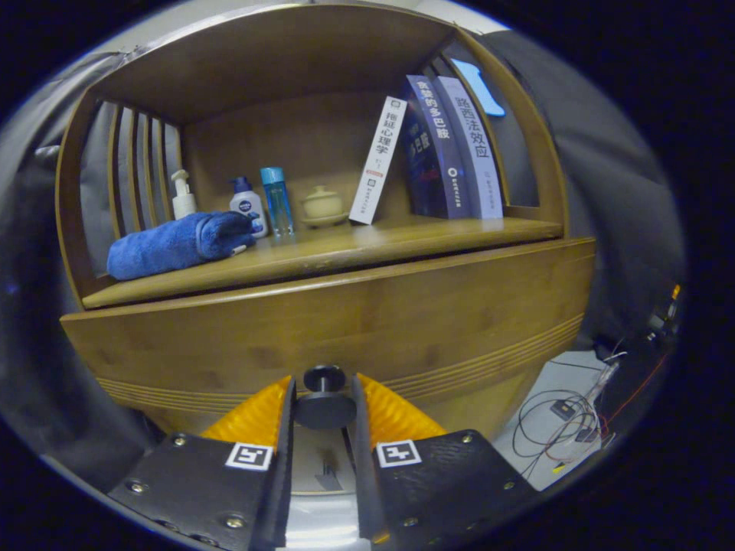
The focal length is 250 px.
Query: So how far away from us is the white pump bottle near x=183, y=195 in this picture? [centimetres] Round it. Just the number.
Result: 35
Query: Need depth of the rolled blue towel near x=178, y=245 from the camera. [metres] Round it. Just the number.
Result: 0.19
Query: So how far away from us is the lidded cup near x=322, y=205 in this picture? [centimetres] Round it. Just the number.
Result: 40
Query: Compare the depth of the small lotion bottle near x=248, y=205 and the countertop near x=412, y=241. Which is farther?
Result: small lotion bottle
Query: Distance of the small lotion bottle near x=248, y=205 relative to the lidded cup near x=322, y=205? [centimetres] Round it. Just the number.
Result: 14
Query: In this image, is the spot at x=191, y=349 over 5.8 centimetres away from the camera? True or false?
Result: true
